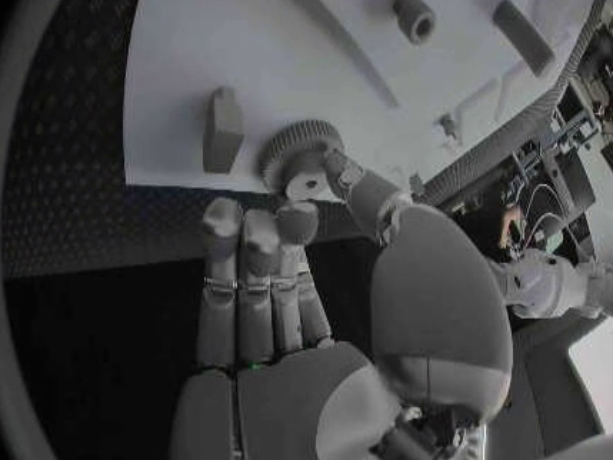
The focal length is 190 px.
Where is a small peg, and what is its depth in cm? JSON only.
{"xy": [220, 126], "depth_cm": 5.9}
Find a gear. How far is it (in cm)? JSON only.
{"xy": [295, 156], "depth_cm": 11.5}
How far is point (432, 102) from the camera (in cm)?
13.4
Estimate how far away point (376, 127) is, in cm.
14.3
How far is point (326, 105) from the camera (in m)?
0.11
